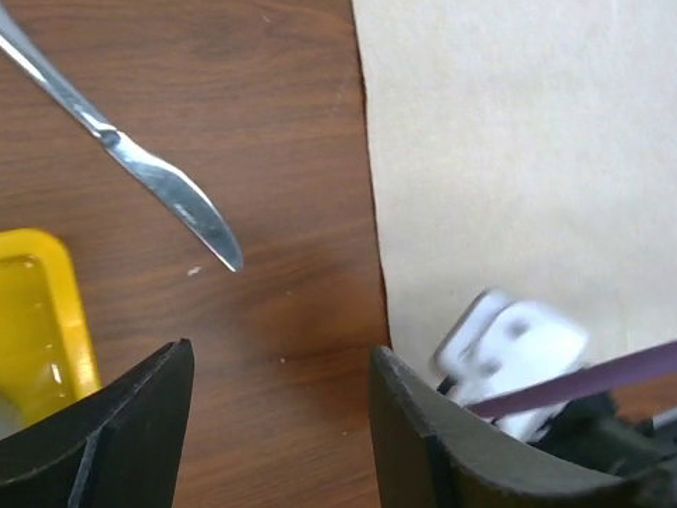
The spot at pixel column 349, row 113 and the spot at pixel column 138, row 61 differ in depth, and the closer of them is the spot at pixel column 138, row 61.
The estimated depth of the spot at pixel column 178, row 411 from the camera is 13 centimetres.
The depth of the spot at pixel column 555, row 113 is 47 centimetres.
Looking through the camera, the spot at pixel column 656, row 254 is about 55 centimetres away.
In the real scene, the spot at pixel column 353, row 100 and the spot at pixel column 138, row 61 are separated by 15 centimetres, point to point.
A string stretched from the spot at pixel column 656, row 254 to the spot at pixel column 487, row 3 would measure 30 centimetres.
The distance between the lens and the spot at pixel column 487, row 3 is 43 centimetres.
